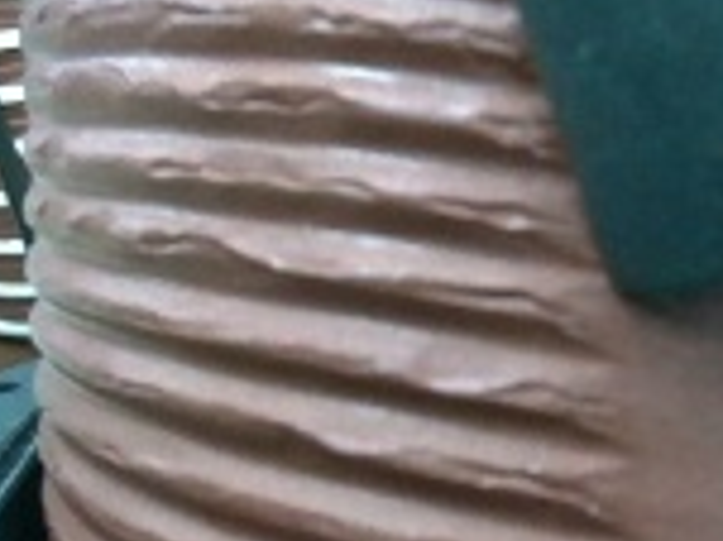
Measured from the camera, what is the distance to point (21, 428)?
82 millimetres

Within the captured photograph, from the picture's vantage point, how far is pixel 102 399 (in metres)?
0.065

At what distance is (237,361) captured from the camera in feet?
0.186

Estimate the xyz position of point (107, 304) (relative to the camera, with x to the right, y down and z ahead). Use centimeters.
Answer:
(-1.5, 0.2, 6.3)

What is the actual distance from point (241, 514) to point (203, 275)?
0.013 meters

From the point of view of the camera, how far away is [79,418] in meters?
0.067

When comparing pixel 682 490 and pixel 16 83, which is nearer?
pixel 682 490

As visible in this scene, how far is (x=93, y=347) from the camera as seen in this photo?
0.065 meters

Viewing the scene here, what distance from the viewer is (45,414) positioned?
73 millimetres

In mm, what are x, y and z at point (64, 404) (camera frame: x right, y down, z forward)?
(-19, 9, 69)

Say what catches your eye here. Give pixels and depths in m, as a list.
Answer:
- cup (395,476): 0.052 m

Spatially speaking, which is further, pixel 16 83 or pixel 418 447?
pixel 16 83

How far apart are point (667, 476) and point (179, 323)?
1.09 inches

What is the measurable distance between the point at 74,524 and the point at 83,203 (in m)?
0.021

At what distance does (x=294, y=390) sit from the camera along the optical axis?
2.16 inches

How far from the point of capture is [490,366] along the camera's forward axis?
0.167 feet

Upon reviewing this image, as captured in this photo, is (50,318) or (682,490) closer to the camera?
(682,490)
